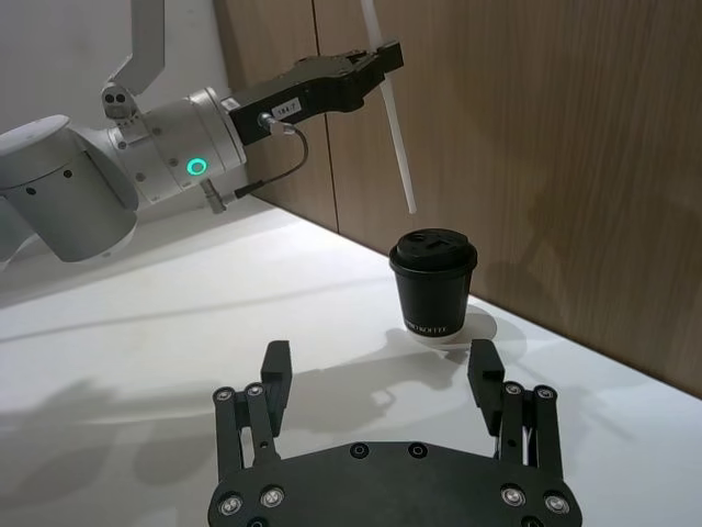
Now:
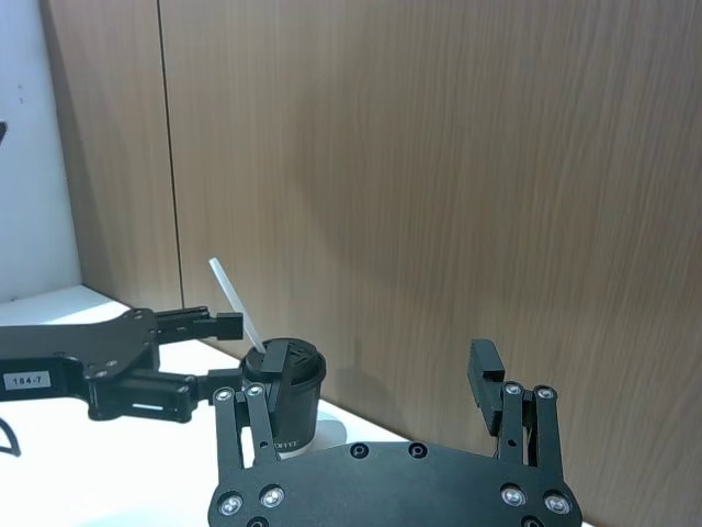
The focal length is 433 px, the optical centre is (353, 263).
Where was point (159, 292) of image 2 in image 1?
[315, 200]
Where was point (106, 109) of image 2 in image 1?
[260, 18]
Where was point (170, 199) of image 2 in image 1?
hidden
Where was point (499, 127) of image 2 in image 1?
out of view
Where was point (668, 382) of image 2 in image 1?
out of view
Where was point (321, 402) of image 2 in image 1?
[470, 295]
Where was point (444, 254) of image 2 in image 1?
[625, 124]
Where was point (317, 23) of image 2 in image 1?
out of view
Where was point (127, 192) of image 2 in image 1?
hidden
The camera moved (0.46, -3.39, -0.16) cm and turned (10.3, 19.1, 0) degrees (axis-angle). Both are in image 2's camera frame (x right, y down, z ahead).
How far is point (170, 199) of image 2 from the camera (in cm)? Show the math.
Same point in image 1: hidden, so can't triangulate
Depth ≈ 64.4 cm
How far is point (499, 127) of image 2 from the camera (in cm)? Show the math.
Same point in image 1: out of view, so can't triangulate
Depth ≈ 35.0 cm
